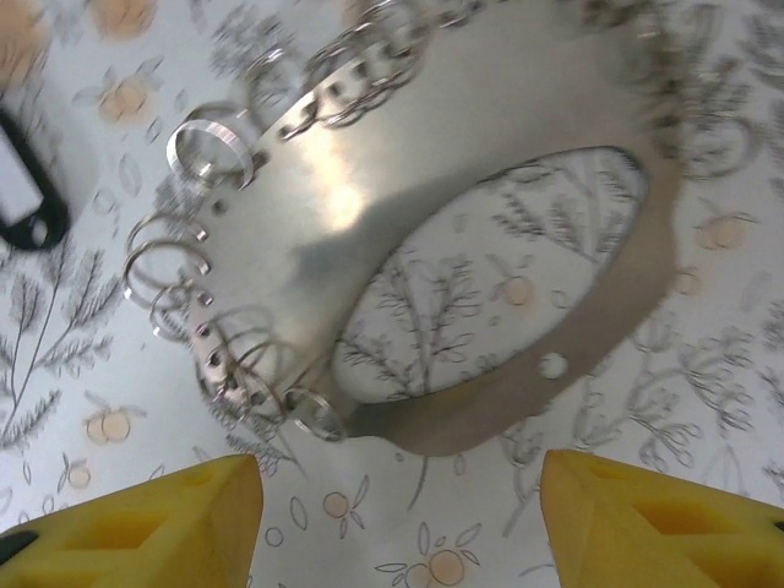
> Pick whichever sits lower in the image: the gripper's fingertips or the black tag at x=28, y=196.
the gripper's fingertips
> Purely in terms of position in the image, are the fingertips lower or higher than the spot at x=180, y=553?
higher
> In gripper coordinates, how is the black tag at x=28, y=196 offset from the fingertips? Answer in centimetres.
left: 10.8 cm / up: 3.9 cm / forward: 6.9 cm
